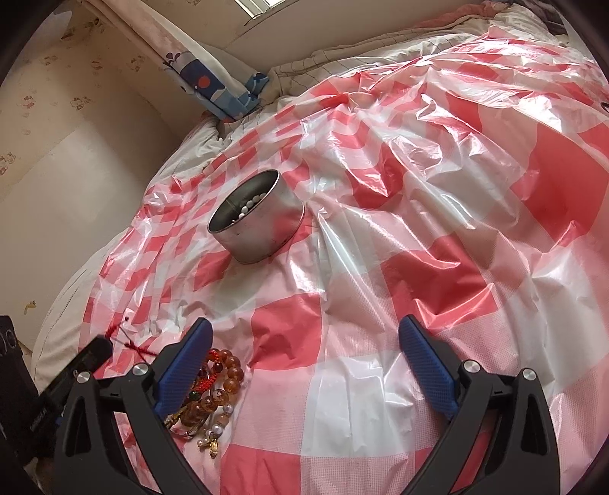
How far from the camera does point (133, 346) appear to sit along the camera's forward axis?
28.2 centimetres

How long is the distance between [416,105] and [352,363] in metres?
0.26

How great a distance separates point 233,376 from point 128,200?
3.401 ft

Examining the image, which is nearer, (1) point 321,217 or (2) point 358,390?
(2) point 358,390

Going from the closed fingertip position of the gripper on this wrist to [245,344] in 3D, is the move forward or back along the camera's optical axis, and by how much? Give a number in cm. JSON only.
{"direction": "forward", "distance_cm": 3.6}

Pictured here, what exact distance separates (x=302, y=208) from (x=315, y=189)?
1.17 inches

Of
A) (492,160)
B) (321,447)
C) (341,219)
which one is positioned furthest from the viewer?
(341,219)

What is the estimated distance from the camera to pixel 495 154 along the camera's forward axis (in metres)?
0.10

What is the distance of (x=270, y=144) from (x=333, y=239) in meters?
0.34

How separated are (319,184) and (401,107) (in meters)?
0.14

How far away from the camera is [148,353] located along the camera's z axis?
0.22 meters

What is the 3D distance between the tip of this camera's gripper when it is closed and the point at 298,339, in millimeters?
24

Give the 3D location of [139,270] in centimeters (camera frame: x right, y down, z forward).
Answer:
(-36.5, 3.5, 41.8)

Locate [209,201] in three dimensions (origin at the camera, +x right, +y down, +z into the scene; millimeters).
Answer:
(-211, -116, 472)

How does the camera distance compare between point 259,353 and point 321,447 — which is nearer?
point 321,447

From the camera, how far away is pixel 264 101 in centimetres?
83.6

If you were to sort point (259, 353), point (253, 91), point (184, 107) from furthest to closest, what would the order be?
point (184, 107)
point (253, 91)
point (259, 353)

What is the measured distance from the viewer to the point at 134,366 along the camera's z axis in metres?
0.06

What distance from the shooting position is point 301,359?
13.3 centimetres

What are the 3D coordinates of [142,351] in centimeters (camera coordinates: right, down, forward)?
(-21.3, 12.6, 23.3)

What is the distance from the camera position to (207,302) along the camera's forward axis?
0.23 meters

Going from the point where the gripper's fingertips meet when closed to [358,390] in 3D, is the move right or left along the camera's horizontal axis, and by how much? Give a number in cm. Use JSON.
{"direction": "right", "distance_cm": 2.4}

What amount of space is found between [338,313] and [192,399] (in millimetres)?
119

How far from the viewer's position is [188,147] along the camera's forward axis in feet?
2.38

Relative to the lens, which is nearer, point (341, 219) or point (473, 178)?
point (473, 178)

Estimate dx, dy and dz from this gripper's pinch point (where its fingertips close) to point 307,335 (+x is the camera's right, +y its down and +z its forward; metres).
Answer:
(0.000, 0.014, 0.014)

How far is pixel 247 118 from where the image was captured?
31.48 inches
